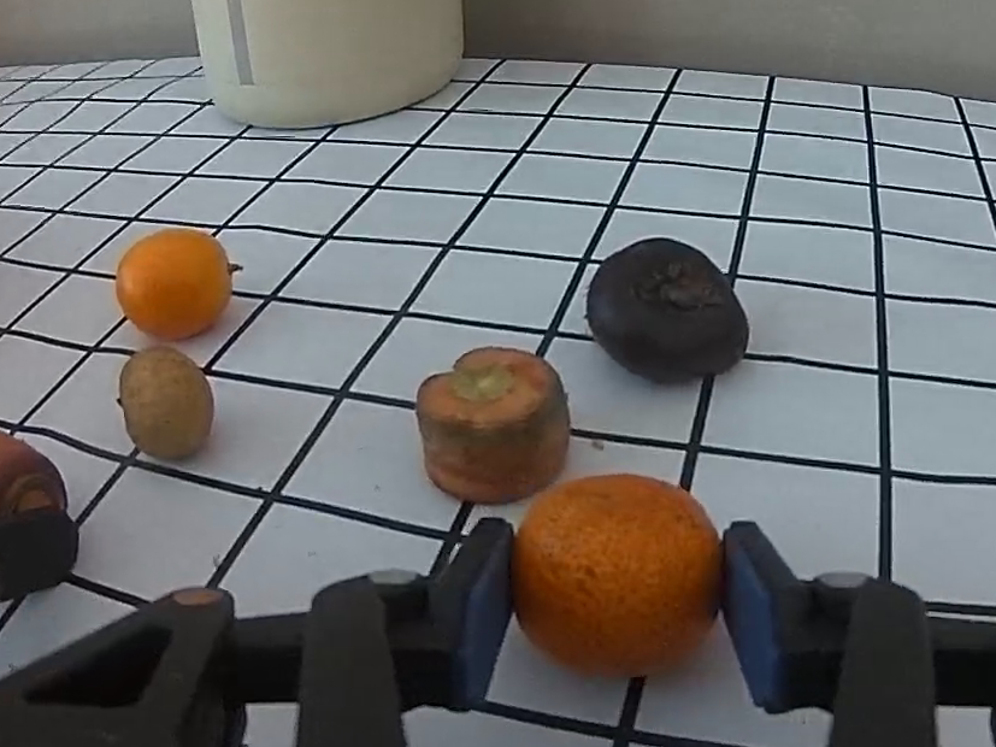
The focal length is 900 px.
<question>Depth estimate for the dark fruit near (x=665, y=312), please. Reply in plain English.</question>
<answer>23.2 cm, roughly.</answer>
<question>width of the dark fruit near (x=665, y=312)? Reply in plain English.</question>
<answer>Around 3.8 cm, I'd say.</answer>
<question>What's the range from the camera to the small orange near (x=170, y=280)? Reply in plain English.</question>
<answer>Roughly 24.2 cm from the viewpoint.</answer>
